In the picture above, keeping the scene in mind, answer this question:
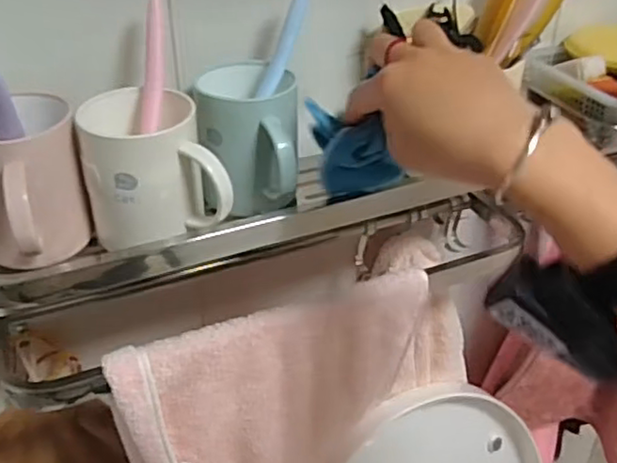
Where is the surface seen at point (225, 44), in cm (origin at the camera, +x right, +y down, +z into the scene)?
(-6.8, -15.3, 51.8)

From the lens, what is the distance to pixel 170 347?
1.522 ft

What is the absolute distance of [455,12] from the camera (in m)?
0.564

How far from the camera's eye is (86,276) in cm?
45.1

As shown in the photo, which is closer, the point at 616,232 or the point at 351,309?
the point at 616,232

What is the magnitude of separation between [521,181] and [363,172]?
16.0cm

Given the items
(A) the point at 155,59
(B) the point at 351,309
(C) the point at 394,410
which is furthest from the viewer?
(C) the point at 394,410

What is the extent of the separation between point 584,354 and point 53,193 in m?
0.342

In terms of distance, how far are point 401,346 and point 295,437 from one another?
0.413 ft

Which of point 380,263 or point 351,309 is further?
point 380,263

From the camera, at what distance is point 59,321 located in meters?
0.575

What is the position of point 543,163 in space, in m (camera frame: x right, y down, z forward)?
(0.113, -0.033, 0.308)

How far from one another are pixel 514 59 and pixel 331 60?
155 millimetres

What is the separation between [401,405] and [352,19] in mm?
429

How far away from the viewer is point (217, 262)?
55.5 centimetres

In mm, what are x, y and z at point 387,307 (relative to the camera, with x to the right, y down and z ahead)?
(66, 61, 537)

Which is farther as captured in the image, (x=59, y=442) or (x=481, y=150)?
(x=59, y=442)

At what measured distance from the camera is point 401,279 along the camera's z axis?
0.532 m

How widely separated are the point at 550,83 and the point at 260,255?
1.056 feet

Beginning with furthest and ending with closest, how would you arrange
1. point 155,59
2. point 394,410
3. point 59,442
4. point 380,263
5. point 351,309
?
1. point 394,410
2. point 380,263
3. point 59,442
4. point 351,309
5. point 155,59

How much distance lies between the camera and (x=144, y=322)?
0.625 meters

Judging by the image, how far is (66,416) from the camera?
1.936 ft

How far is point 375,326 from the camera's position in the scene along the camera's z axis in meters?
0.550
